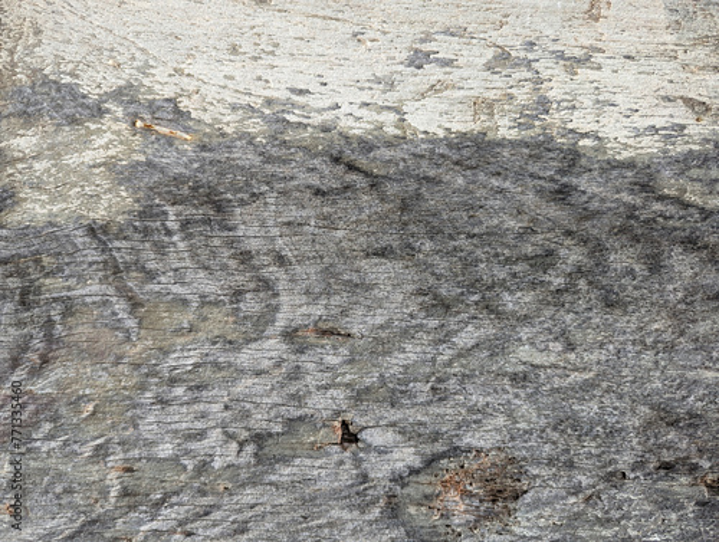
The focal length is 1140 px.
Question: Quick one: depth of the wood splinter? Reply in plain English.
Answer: The wood splinter has a depth from the camera of 492 millimeters.

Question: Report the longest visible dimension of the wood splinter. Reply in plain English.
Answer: The longest side of the wood splinter is approximately 25 millimeters.

